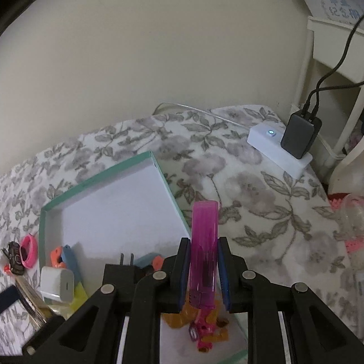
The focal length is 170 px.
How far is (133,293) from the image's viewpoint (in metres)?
0.07

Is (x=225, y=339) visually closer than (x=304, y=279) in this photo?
Yes

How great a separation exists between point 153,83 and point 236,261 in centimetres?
39.8

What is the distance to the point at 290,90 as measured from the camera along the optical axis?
35.4 centimetres

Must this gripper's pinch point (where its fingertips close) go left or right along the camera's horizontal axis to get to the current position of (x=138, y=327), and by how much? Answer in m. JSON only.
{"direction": "left", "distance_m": 0.033}

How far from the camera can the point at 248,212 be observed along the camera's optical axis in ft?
0.69

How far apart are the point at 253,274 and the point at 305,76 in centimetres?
47.6

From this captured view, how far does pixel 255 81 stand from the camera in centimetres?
34.8

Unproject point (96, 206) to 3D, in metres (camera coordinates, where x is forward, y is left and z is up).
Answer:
(0.246, 0.135, -0.035)

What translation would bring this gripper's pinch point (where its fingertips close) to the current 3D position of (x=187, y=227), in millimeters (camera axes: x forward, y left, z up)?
(58, 10, -2)

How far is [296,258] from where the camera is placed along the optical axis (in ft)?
0.53

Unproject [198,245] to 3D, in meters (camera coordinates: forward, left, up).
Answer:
(0.111, -0.010, -0.043)

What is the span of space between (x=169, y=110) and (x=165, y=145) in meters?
0.15

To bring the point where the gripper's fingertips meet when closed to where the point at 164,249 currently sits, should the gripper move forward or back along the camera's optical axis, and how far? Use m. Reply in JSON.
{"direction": "forward", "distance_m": 0.069}

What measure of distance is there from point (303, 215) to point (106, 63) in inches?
18.99

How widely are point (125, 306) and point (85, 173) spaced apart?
0.29 meters

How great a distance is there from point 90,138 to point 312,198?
47.1 centimetres

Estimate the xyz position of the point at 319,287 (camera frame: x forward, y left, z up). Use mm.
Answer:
(129, -164, -126)

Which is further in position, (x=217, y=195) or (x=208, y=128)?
(x=208, y=128)

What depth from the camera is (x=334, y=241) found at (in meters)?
0.16

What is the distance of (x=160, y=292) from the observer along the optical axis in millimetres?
68

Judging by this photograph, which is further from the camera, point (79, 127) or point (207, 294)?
point (79, 127)

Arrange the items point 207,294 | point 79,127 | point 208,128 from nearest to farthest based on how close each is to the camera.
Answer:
point 207,294, point 208,128, point 79,127

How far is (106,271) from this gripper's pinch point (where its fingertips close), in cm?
10.1

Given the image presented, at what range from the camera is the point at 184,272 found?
0.273 ft

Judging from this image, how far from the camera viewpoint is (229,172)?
0.25 meters

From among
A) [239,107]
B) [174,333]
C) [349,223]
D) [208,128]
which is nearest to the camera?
[174,333]
